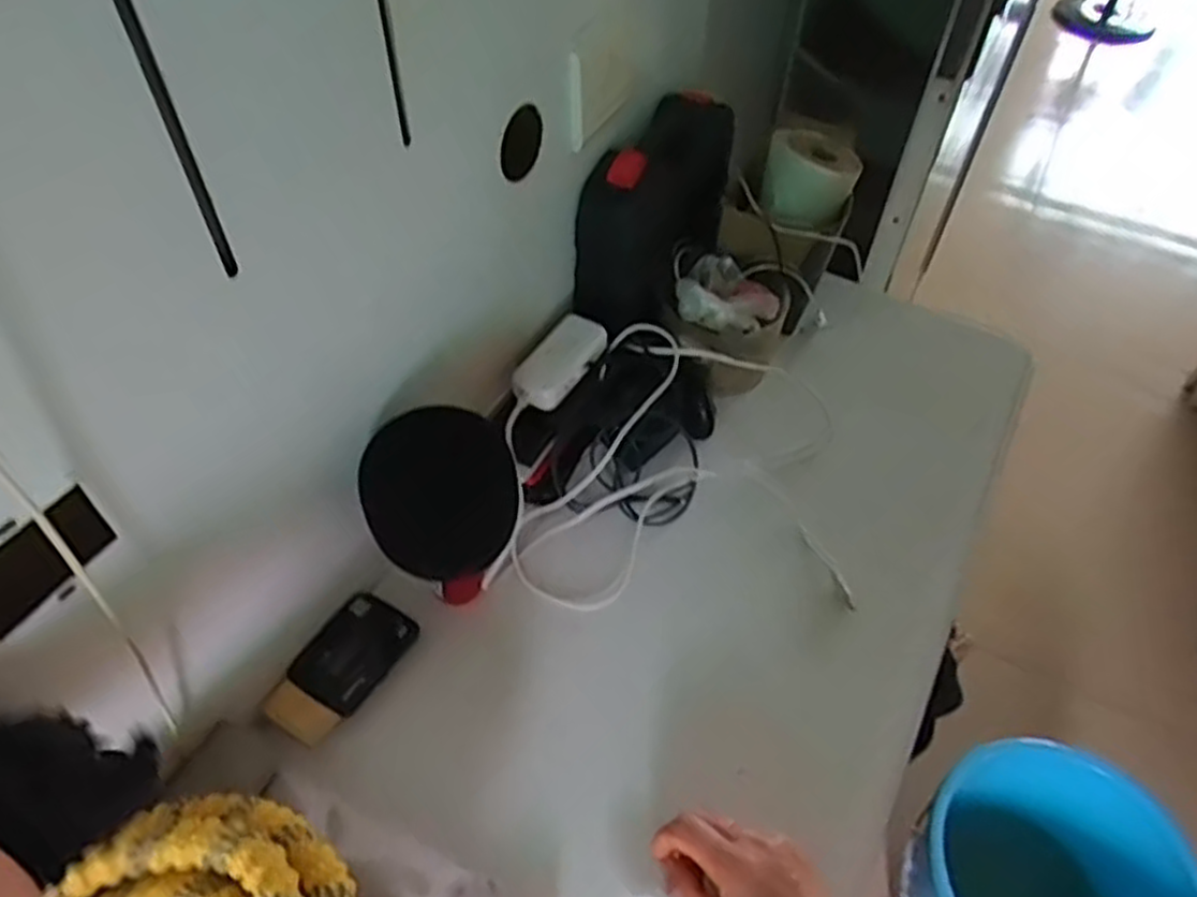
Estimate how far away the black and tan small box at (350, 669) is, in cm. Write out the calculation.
Endpoints: (393, 606), (284, 731)
Physical size ≈ 13.0 cm
Apparent size = sqrt((393 - 284)^2 + (731 - 606)^2) = 166 px
Focal length ≈ 830 px
Distance from the camera = focal length * physical size / apparent size = 830 * 13.0 / 166 = 65.0 cm
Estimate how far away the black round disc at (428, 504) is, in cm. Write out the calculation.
Endpoints: (441, 404), (441, 582)
Physical size ≈ 13.1 cm
Apparent size = 582 - 404 = 178 px
Distance from the camera = focal length * physical size / apparent size = 830 * 13.1 / 178 = 61.1 cm
